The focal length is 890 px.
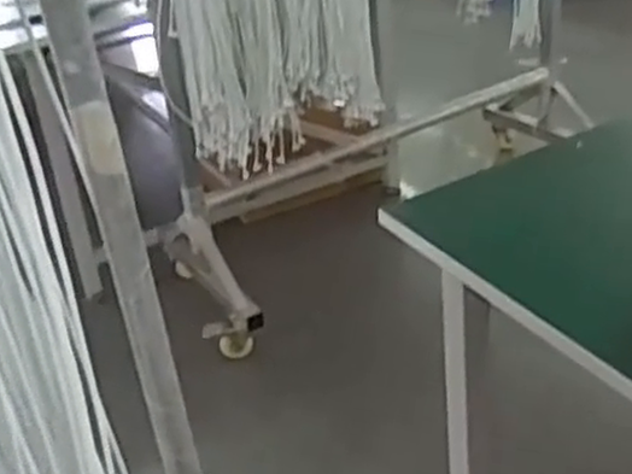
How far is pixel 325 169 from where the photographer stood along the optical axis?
7.245 feet

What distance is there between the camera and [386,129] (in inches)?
94.77

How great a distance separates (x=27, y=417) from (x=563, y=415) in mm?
896

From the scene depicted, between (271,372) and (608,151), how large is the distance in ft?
3.71

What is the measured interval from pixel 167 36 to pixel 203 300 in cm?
75.2

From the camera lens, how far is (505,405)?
1.30 m

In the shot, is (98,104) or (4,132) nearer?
(4,132)

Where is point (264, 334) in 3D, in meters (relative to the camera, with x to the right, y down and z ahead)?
(-0.122, 0.230, 2.101)

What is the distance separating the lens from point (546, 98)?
2529 millimetres

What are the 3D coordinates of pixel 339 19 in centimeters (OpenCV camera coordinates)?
(5.2, -47.9, 193.9)

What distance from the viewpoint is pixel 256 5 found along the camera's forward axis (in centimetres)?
180.4

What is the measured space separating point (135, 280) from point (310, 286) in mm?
1573

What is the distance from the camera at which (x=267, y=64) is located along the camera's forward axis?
1.87 metres

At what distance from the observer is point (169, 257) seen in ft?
7.33

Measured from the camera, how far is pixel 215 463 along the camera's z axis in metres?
2.03

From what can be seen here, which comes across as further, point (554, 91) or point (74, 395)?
point (554, 91)

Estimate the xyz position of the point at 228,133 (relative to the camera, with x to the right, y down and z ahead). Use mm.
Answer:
(-189, -224, 1898)

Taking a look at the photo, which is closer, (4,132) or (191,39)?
(4,132)

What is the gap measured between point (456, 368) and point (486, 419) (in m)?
0.23

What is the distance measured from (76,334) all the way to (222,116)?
4.518 ft

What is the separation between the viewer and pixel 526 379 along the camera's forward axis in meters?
1.28

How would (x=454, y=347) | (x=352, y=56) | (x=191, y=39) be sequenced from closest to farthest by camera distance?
(x=454, y=347) < (x=191, y=39) < (x=352, y=56)

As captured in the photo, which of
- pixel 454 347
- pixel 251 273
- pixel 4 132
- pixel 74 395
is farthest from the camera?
pixel 251 273
